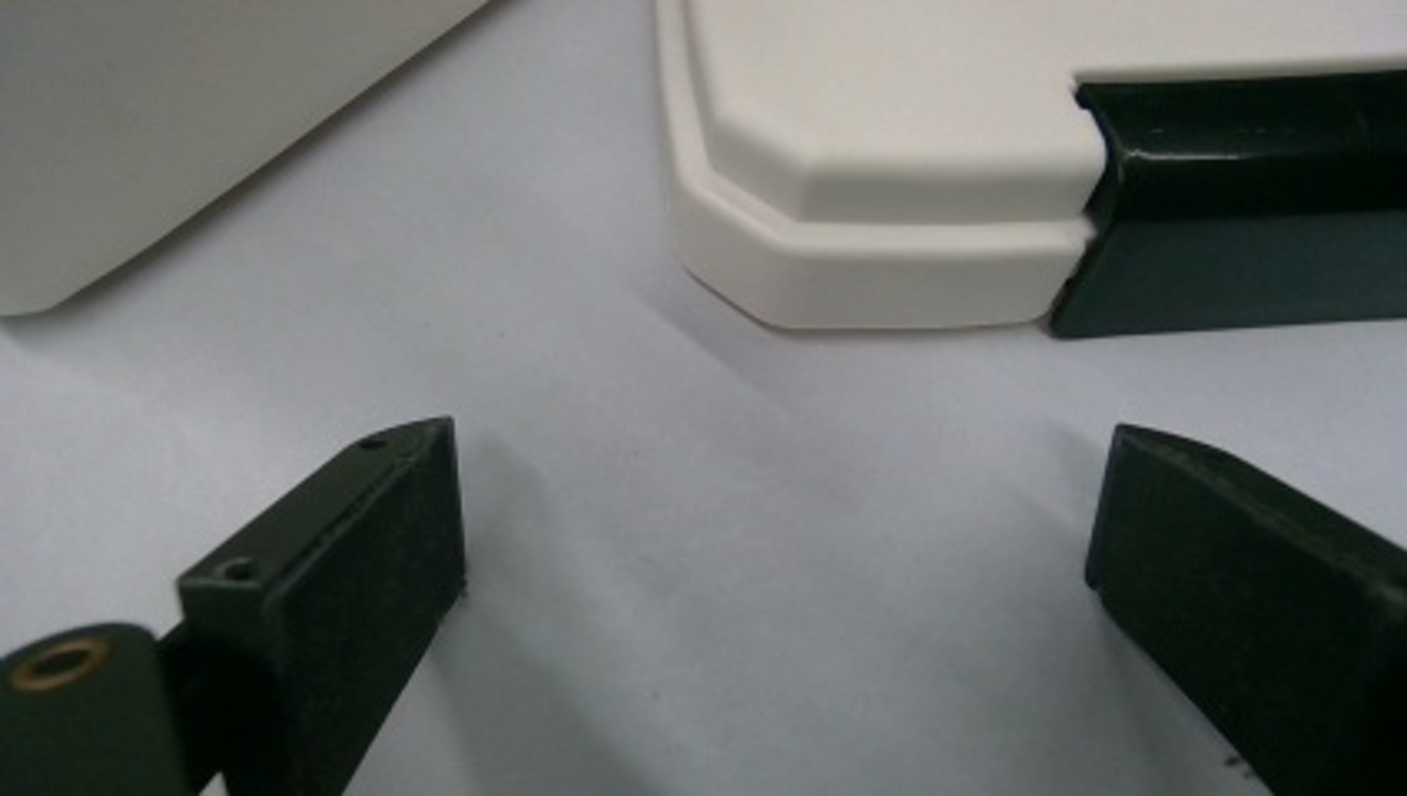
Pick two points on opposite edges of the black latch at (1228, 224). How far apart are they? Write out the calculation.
True span ≈ 3.7 cm
Edges: (1223, 82), (1232, 327)
Span in the image = √((1232 - 1223)² + (327 - 82)²) = 245 px
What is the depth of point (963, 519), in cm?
10.1
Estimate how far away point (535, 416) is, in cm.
10.9
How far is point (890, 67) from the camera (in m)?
0.100
